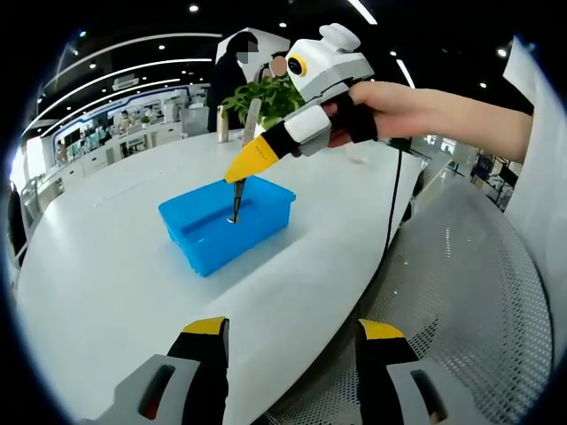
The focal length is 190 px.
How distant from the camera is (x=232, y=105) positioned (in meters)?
0.61

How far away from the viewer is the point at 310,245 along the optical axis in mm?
267

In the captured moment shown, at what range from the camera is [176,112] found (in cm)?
208.7

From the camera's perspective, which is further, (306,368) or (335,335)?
(335,335)

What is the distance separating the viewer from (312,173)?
0.51 meters

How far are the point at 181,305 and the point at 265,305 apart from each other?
0.313ft

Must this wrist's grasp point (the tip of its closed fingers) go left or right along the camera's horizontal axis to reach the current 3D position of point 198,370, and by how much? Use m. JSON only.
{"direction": "left", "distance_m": 0.040}

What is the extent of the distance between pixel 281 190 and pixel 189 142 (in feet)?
2.63

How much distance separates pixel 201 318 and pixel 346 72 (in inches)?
10.84

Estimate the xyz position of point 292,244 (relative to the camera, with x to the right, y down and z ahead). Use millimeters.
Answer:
(-1, 22, 265)

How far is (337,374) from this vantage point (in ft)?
0.43

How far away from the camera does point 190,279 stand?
0.20m

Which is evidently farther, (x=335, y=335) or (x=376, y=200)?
(x=376, y=200)

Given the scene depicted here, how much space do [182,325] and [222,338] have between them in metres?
0.12

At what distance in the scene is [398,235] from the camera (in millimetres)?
314

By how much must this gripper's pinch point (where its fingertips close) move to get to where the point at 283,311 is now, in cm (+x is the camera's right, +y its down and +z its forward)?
(-1.3, 2.7, 6.6)

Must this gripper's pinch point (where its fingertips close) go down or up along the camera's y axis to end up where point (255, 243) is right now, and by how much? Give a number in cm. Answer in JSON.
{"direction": "up", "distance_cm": 4.0}

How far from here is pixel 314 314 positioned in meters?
0.18

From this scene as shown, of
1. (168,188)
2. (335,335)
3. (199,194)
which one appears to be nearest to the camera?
(335,335)

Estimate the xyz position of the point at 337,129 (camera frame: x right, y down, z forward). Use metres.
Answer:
(0.042, -0.096, 0.158)

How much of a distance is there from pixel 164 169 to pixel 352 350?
653 millimetres

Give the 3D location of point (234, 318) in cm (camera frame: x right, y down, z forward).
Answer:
(-6.0, 9.0, 16.7)

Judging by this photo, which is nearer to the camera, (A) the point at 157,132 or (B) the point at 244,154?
(B) the point at 244,154

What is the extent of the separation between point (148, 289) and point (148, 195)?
28.7cm

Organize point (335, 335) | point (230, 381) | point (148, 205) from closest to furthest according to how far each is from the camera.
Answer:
point (230, 381)
point (335, 335)
point (148, 205)

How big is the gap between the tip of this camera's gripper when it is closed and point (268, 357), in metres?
0.07

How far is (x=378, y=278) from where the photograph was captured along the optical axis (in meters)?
0.25
